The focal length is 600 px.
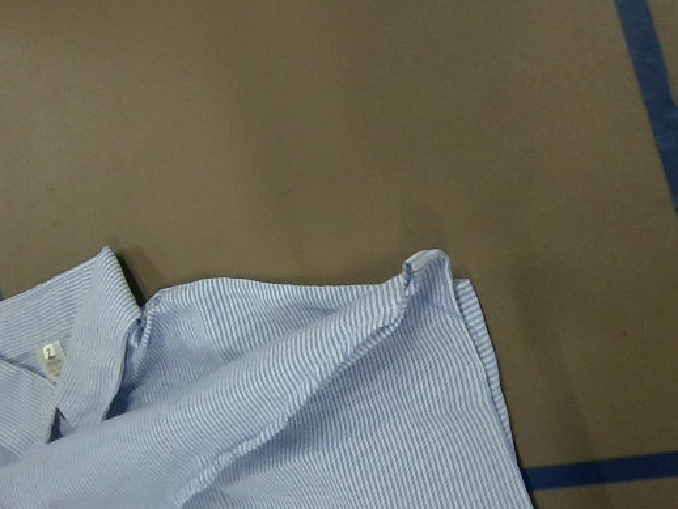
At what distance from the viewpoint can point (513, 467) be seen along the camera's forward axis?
24.0 cm

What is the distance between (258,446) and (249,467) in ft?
0.071

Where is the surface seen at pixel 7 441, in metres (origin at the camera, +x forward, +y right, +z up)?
(0.389, -0.212, -0.120)

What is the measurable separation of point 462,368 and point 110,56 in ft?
0.825

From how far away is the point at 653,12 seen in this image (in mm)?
213

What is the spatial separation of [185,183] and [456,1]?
161 mm

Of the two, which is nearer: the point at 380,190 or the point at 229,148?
the point at 380,190

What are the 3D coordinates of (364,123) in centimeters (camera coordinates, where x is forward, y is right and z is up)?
(26.8, 1.1, 5.7)

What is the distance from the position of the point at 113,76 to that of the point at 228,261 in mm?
124

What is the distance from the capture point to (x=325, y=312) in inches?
11.11

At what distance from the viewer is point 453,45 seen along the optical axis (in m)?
0.247

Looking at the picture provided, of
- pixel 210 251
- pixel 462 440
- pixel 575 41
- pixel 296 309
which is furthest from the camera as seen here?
pixel 210 251

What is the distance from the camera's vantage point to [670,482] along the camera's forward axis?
22.2 centimetres

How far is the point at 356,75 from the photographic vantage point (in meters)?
0.268

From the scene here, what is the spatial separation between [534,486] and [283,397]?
11.5 cm

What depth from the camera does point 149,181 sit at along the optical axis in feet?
1.087

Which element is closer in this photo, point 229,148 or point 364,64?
point 364,64

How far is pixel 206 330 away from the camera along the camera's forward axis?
0.318 metres

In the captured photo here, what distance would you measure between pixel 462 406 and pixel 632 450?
2.61 inches

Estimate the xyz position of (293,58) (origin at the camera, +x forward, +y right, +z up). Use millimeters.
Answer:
(282, -21, 90)

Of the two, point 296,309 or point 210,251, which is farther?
point 210,251

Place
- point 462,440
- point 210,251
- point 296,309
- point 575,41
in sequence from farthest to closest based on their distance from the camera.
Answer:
point 210,251, point 296,309, point 462,440, point 575,41

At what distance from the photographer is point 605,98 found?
8.76 inches
